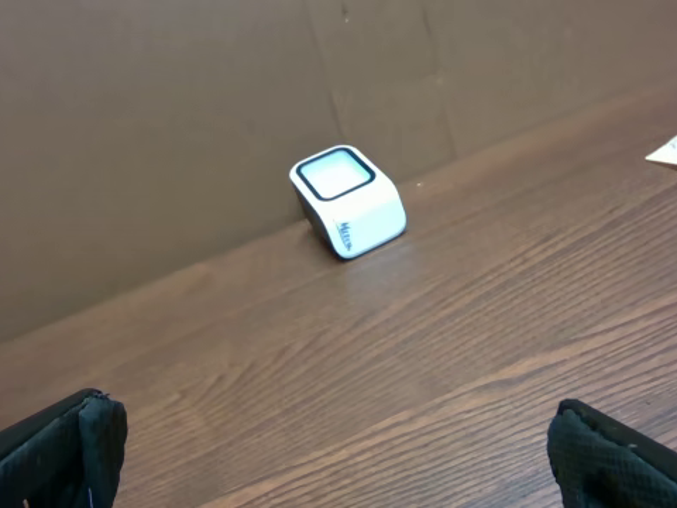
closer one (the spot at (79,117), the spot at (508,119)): spot at (79,117)
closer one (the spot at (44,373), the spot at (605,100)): spot at (44,373)
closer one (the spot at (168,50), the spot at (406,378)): spot at (406,378)
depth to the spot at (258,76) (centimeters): 55
